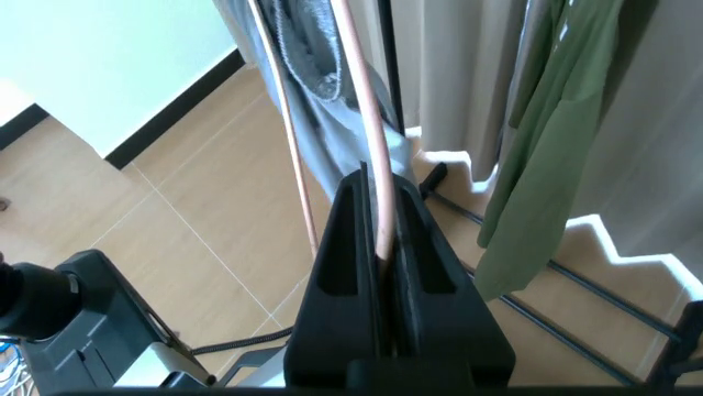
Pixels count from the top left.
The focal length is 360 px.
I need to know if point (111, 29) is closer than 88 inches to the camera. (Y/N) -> Y
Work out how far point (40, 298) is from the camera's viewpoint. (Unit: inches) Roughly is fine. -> 16 inches
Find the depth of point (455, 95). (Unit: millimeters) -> 880 millimeters
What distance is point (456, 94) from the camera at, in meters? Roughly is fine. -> 0.87 meters
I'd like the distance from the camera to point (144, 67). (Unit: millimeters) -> 1550 millimeters
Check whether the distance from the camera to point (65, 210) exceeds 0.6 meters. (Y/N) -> Y
